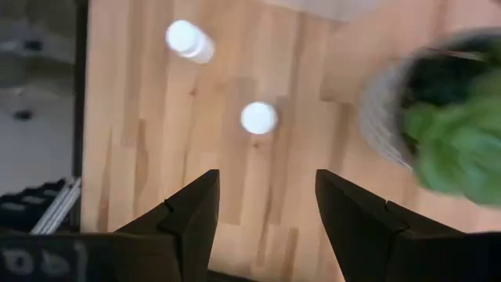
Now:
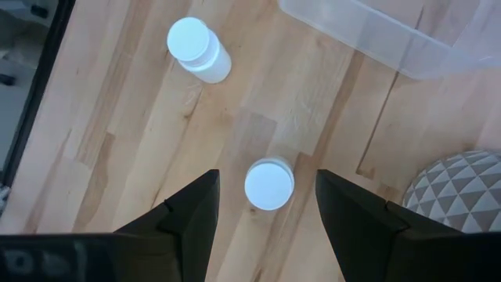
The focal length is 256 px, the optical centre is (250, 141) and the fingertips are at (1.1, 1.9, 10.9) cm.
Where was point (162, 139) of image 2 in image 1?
[179, 114]
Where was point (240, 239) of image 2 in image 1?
[252, 172]
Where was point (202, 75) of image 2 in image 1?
[196, 59]
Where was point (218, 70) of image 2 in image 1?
[205, 53]
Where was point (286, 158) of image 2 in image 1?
[269, 103]
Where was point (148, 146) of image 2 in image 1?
[170, 122]
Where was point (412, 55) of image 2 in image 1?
[340, 5]
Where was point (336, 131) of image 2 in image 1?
[299, 75]
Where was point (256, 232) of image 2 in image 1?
[262, 160]
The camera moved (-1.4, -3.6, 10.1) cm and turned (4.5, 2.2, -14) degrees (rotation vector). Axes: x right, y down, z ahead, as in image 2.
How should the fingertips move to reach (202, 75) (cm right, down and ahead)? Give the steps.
Match in image 1: (196, 59)
Lens distortion: small
Corrected for the turn = (196, 59) rotated by (-4.5, -2.2, 14) degrees = (206, 68)
Shift in y = 68 - 75 = -7 px, too small to triangulate
Depth ≈ 23.7 cm
Right of the camera = (x - centre x) · depth / focal length = (202 - 250) · 23.7 / 256 = -4.4 cm
Down from the camera = (y - centre y) · depth / focal length = (75 - 141) · 23.7 / 256 = -6.1 cm
From the fingertips = (right, down, depth) - fingertips = (-4.4, -6.1, 23.7) - (1.1, 1.9, 10.9) = (-5.5, -8.0, 12.8) cm
Between the fingers? no
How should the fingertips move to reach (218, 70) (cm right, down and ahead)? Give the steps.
Match in image 1: (205, 53)
Lens distortion: small
Corrected for the turn = (205, 53) rotated by (-4.5, -2.2, 14) degrees = (216, 65)
Shift in y = 65 - 70 = -5 px, too small to triangulate
Depth ≈ 24.0 cm
Right of the camera = (x - centre x) · depth / focal length = (218 - 250) · 24.0 / 256 = -3.0 cm
Down from the camera = (y - centre y) · depth / focal length = (70 - 141) · 24.0 / 256 = -6.7 cm
From the fingertips = (right, down, depth) - fingertips = (-3.0, -6.7, 24.0) - (1.1, 1.9, 10.9) = (-4.1, -8.6, 13.1) cm
Between the fingers? no
